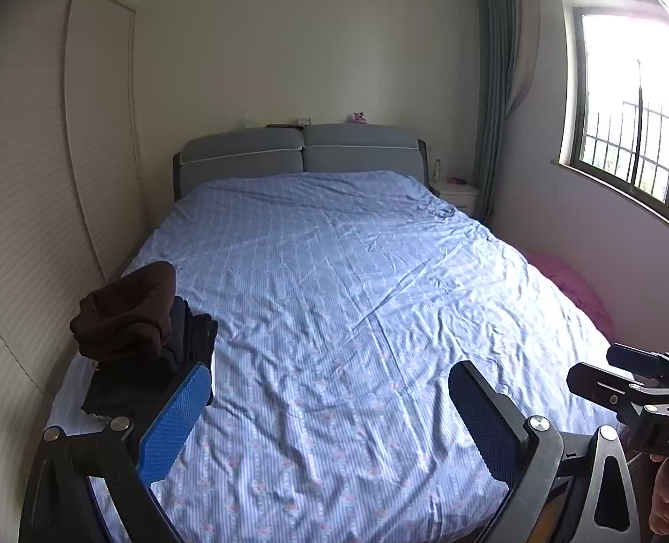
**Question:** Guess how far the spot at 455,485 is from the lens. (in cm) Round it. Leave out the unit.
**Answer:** 38

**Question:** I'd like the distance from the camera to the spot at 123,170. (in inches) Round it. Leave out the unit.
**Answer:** 67

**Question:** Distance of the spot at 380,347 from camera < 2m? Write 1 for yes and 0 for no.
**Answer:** 1

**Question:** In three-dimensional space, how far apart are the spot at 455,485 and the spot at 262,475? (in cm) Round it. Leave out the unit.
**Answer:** 34

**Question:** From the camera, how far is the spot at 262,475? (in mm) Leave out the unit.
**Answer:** 392

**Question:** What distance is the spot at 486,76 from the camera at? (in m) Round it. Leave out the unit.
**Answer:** 1.77

